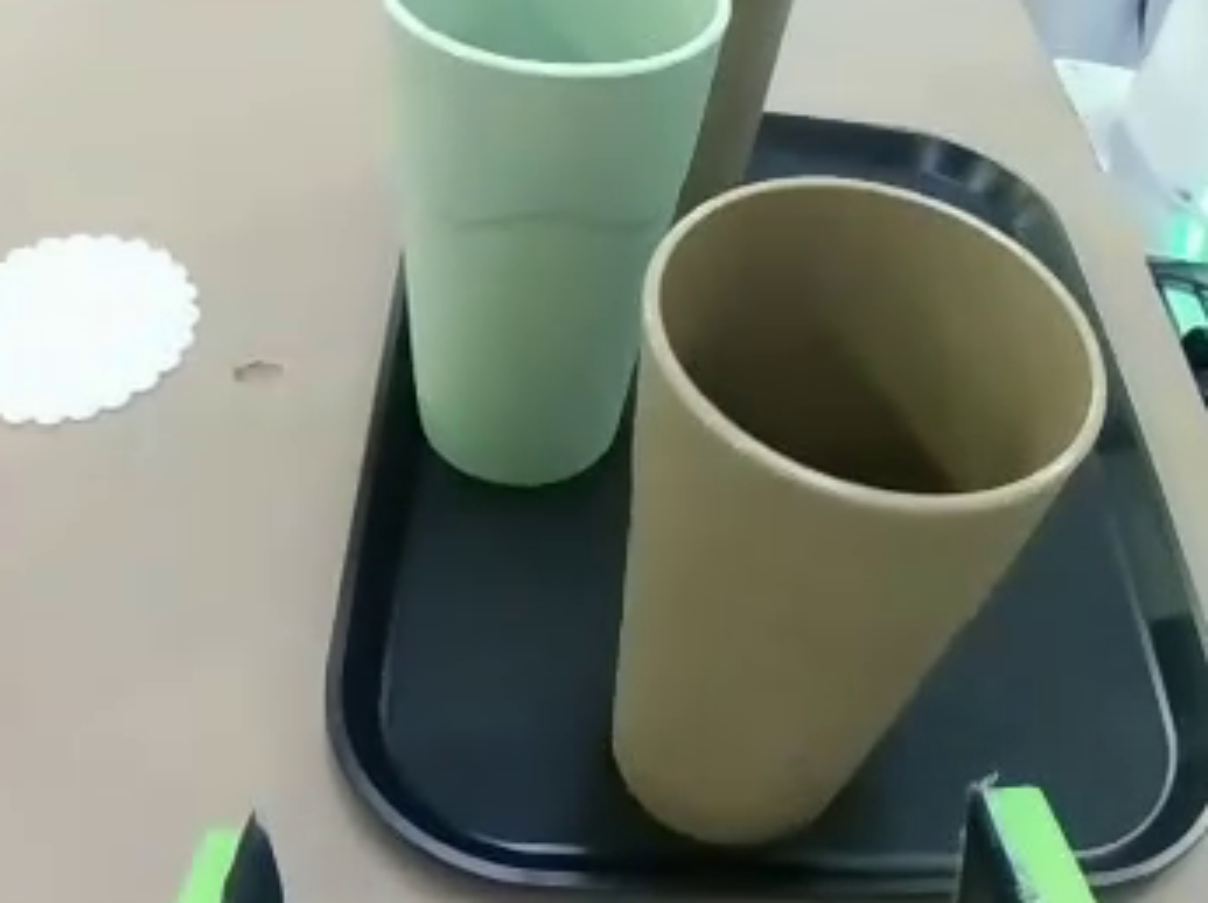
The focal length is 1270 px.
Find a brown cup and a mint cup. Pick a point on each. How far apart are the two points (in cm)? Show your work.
Brown cup: pixel (870, 376), depth ~ 28.0 cm
Mint cup: pixel (579, 113), depth ~ 28.2 cm
Offset across the image ~ 8.8 cm
Depth offset = 28.2 - 28.0 = 0.2 cm
Distance = sqrt(offset across the image**2 + depth offset**2) = sqrt(8.8**2 + 0.2**2) = 8.8 cm
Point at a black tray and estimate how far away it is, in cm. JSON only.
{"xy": [470, 656], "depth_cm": 35.4}
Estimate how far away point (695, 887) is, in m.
0.30
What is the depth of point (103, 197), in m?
0.48
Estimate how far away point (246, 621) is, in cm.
35.6
